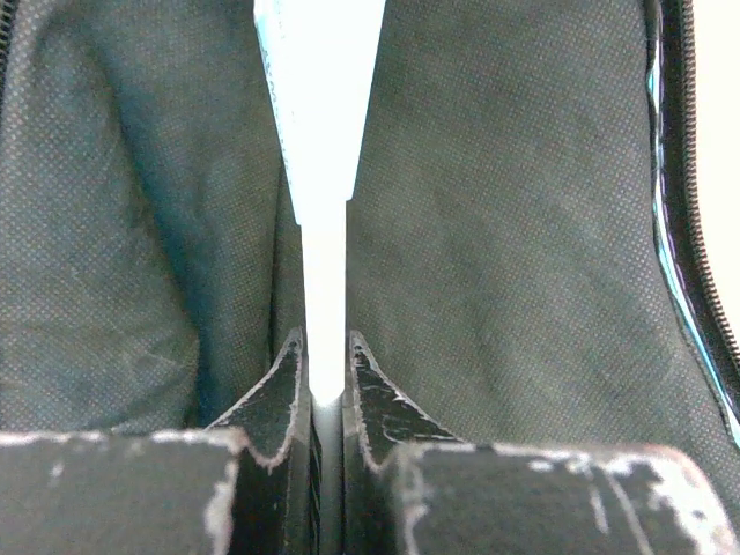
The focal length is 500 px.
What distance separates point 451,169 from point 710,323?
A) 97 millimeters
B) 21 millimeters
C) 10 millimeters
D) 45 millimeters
A
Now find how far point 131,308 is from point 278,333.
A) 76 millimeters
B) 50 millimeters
B
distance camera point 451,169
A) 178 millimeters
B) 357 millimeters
A
